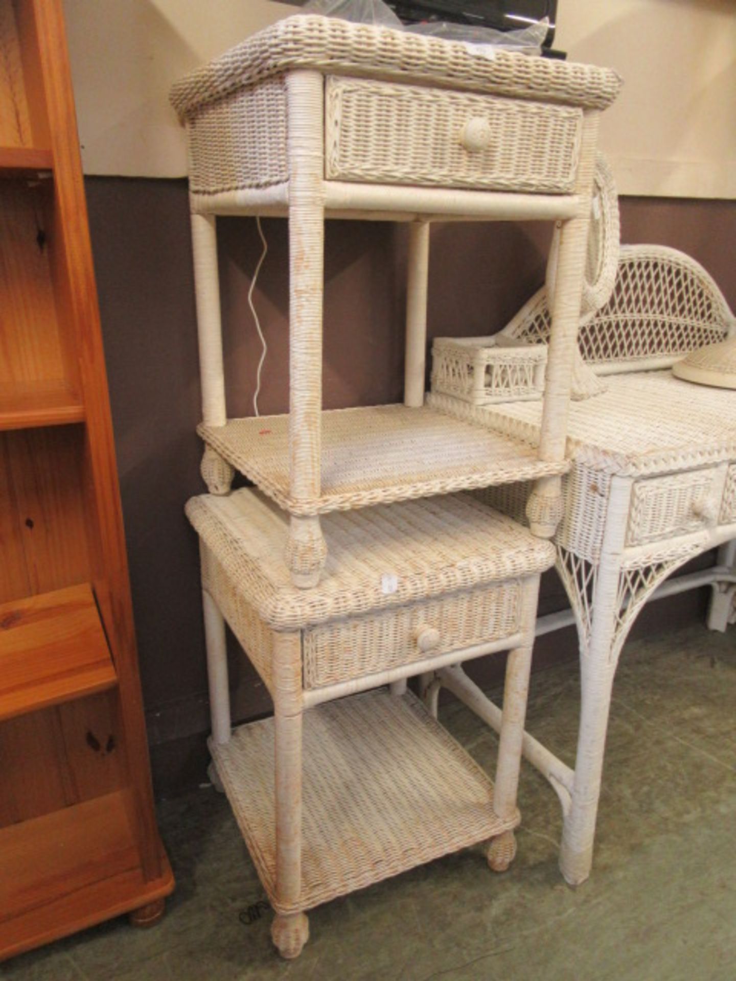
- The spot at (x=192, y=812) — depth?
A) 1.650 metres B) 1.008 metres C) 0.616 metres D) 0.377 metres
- A
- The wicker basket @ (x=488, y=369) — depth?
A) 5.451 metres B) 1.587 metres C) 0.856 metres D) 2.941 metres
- B
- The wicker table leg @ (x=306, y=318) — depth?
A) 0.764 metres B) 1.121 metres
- B
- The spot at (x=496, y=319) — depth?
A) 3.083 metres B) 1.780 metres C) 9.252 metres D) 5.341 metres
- B
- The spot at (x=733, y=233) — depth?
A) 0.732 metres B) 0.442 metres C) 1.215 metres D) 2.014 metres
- D
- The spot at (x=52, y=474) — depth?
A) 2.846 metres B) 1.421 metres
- B
